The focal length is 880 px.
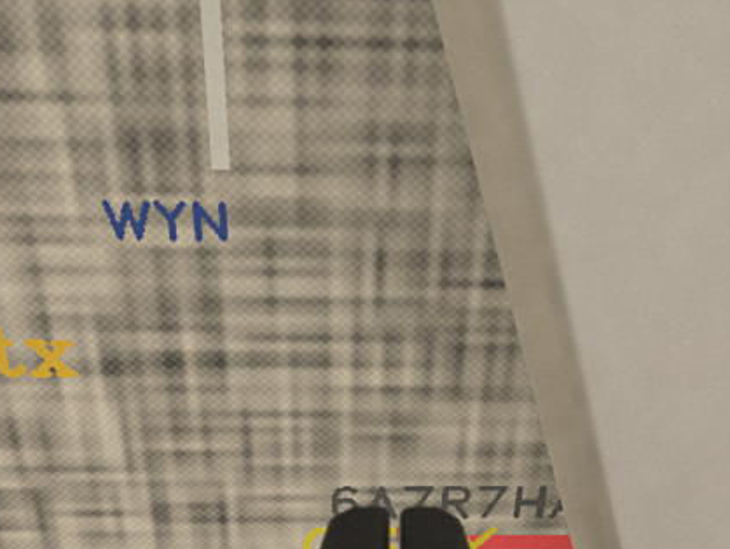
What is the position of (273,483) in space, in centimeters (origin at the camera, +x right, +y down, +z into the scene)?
(-1.7, 3.9, 16.7)

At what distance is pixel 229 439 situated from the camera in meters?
0.162

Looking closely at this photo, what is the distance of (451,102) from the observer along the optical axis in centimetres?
13.2

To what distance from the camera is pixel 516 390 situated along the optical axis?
15.7 cm

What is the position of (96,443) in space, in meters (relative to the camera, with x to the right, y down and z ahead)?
(-0.048, 0.030, 0.162)

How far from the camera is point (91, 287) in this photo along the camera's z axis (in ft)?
0.480

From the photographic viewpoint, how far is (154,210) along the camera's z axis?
0.140 metres

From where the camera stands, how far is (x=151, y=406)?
158mm

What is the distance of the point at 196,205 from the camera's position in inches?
5.50

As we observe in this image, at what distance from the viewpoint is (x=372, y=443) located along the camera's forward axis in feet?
0.533

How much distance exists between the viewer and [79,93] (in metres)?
0.131

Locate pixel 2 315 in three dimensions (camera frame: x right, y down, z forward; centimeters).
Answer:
(-6.0, 0.7, 14.9)

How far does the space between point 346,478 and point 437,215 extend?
5.6 cm
